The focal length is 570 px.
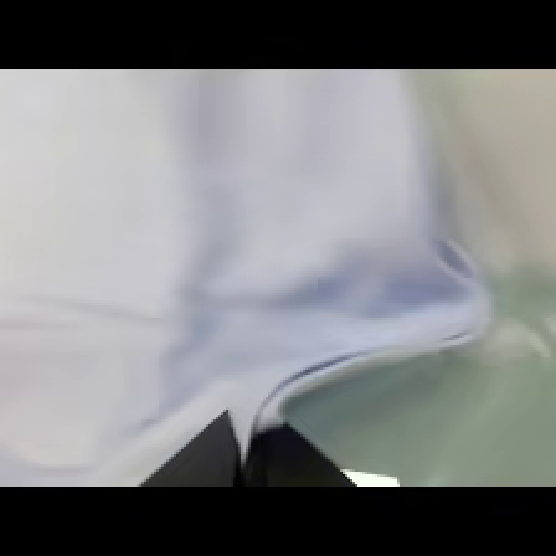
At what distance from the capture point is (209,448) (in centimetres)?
15.3

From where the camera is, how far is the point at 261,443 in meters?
0.163

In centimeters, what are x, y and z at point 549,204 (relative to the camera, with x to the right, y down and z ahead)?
(8.6, -2.9, 15.9)

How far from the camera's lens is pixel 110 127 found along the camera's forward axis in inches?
9.61

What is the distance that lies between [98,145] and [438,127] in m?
0.148

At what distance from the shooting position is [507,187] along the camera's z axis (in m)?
0.165

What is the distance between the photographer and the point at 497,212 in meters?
0.170

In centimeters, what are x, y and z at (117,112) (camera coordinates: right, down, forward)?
(-5.2, -8.2, 23.9)

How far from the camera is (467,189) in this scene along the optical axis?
17.3 cm

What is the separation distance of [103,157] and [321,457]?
170 millimetres

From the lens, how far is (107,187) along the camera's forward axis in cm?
25.6

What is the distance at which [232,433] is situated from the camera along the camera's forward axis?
16.7 cm

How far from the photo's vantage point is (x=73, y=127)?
25.6 cm

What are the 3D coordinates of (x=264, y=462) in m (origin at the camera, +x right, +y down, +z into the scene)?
(0.007, 0.044, 0.162)
